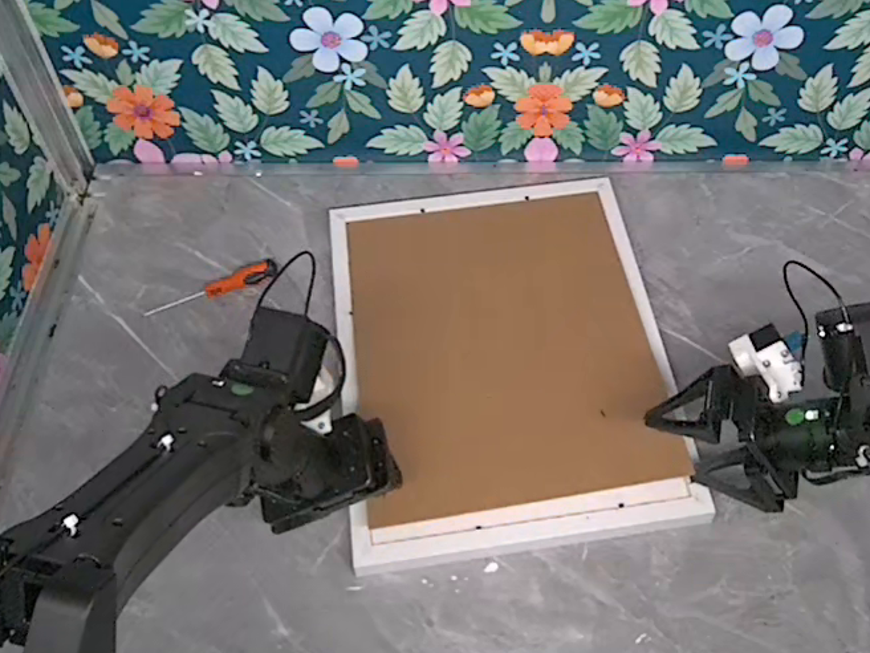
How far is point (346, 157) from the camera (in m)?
1.25
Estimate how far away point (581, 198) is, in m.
1.17
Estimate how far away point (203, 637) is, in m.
0.86
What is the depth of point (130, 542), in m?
0.51
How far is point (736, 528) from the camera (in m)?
0.93
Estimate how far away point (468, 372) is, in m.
1.00
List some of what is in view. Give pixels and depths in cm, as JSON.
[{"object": "orange handled screwdriver", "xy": [259, 271], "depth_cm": 109.4}]
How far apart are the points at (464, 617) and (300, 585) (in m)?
0.15
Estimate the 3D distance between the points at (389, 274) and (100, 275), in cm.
34.0
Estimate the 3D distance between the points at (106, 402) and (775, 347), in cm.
67.8
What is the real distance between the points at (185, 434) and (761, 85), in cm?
82.7
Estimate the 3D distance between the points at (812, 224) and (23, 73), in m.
0.94
